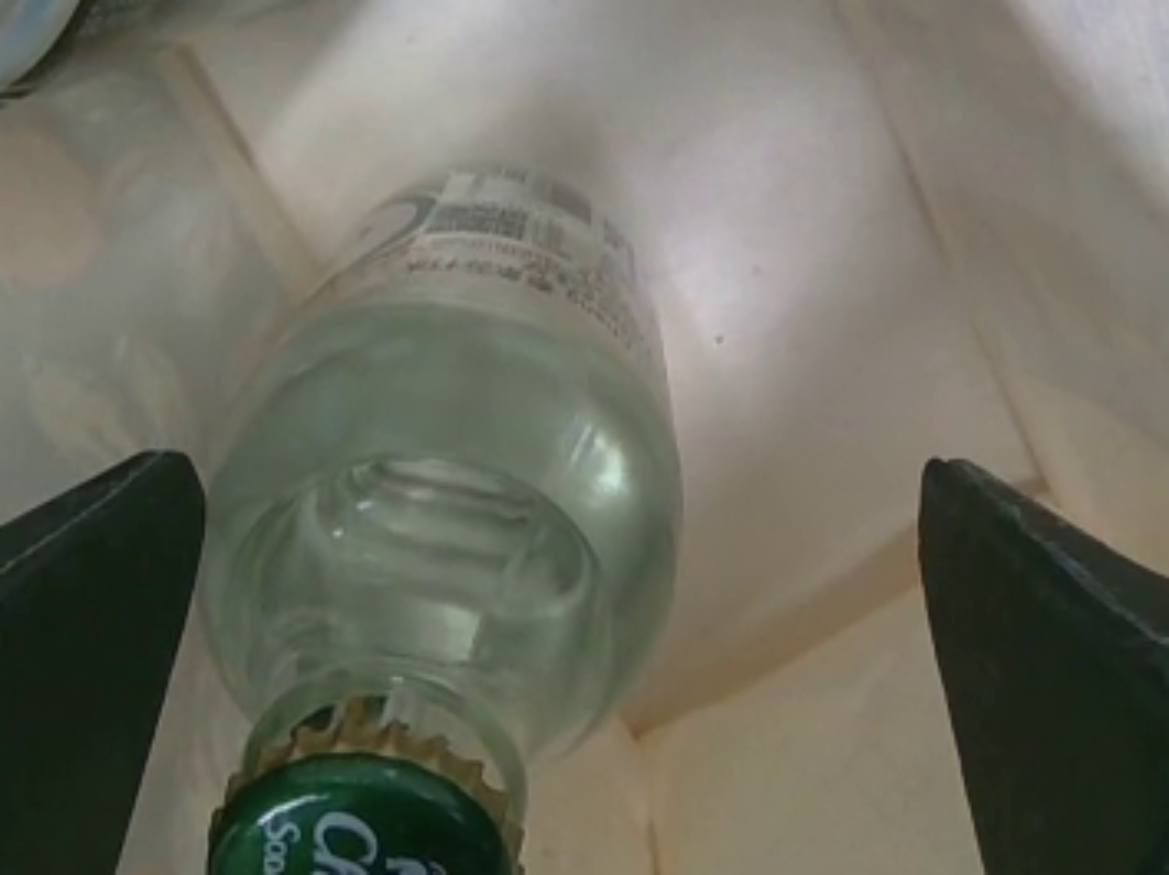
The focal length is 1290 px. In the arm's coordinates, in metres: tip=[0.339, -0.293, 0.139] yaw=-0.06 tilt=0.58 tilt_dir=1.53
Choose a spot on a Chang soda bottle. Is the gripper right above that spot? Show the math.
Chang soda bottle: pixel (447, 490)
Going straight down, the gripper lands at: (555, 474)
Offset right in the image ≈ -0.011 m
Offset up in the image ≈ 0.001 m
Image right, in the arm's axes = (cos(yaw), sin(yaw)) = (cos(-0.06), sin(-0.06)) = (0.998, -0.060)
Image up, in the arm's axes = (-sin(yaw), cos(yaw)) = (0.060, 0.998)
Move = offset right × image right + offset up × image up = -0.011 × (0.998, -0.060) + 0.001 × (0.060, 0.998) = (-0.011, 0.002) m
Target = tip + move = (0.339, -0.293) + (-0.011, 0.002) = (0.328, -0.291) m
Distance to move = √((-0.011)² + 0.002²) = 0.011 m
Lined up (within 0.02 m)? 0.011 < 0.02, so yes
